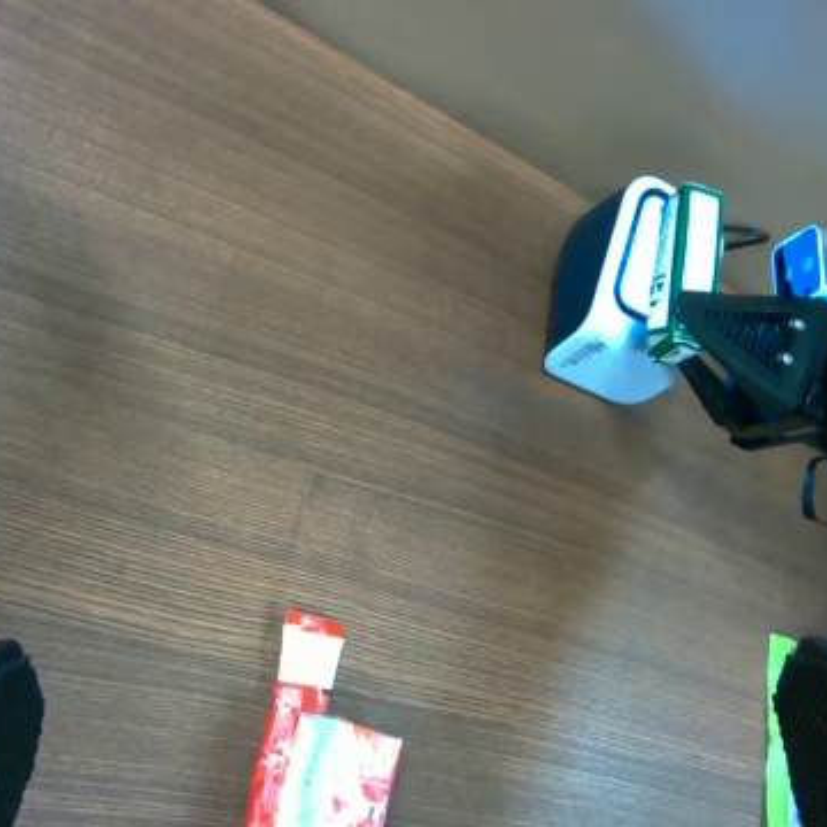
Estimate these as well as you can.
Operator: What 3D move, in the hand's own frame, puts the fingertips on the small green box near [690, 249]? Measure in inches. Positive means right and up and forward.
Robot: [+6.6, -1.4, +14.9]
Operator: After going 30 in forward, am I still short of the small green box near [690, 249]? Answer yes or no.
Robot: No.
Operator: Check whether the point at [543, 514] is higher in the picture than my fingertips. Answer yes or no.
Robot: Yes.
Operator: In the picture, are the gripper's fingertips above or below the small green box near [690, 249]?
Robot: Below.
